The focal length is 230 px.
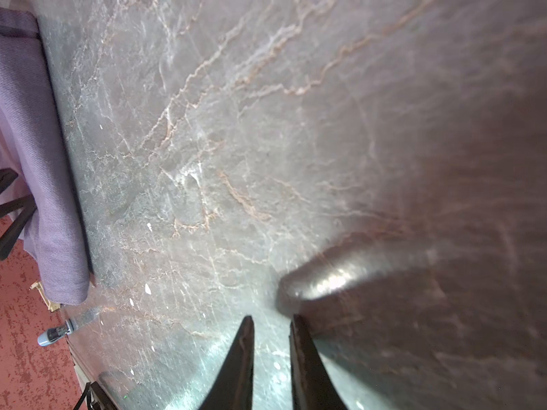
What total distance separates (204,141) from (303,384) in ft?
0.300

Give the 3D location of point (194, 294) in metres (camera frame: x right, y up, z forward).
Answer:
(-0.048, -0.051, 0.141)

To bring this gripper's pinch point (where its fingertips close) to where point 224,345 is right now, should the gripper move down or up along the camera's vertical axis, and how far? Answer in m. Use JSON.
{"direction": "down", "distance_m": 0.028}

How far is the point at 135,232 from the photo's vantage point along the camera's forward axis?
0.563 feet

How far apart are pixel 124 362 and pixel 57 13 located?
1.093 ft

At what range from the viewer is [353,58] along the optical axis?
0.202ft

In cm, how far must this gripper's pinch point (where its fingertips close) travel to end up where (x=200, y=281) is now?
5.5

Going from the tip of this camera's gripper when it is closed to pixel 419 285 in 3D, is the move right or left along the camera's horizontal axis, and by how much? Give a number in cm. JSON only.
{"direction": "right", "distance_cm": 4.4}

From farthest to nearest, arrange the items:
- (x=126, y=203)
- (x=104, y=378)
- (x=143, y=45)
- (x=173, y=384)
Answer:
(x=104, y=378), (x=173, y=384), (x=126, y=203), (x=143, y=45)

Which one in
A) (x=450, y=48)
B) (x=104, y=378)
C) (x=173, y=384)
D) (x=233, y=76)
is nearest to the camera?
(x=450, y=48)

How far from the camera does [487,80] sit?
48mm

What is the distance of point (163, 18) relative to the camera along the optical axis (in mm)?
101

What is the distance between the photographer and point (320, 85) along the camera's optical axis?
6.8 centimetres

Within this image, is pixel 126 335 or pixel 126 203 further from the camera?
pixel 126 335

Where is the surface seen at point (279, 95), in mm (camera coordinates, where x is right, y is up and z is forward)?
(2, 34, 77)

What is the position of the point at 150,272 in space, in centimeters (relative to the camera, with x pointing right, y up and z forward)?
(-9.3, -4.7, 17.4)

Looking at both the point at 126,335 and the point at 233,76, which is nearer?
the point at 233,76

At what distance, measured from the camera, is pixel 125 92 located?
5.26 inches

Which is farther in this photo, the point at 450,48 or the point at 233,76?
the point at 233,76

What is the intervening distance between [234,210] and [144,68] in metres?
0.086

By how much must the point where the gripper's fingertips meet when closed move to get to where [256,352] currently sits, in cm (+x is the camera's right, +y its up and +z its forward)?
(-0.6, -2.1, 2.3)

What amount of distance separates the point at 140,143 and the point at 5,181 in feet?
0.884

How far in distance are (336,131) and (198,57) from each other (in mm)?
66

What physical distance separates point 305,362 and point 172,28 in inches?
5.18

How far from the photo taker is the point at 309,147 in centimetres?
7.5

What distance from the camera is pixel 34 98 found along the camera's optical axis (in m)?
0.212

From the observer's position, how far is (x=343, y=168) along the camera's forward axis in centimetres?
7.0
